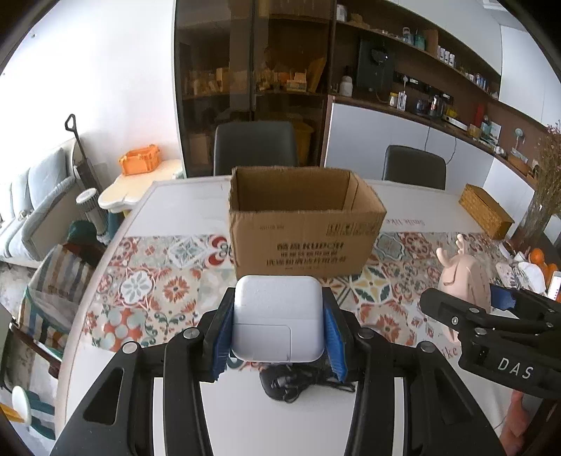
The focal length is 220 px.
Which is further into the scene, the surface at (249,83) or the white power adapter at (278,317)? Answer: the surface at (249,83)
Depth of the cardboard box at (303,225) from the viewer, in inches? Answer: 11.5in
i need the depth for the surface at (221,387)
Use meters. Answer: 0.237m
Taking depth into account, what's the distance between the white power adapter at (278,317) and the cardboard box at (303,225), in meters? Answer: 0.208m
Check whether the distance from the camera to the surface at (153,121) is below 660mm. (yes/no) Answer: no
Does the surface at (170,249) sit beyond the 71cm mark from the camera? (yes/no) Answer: no
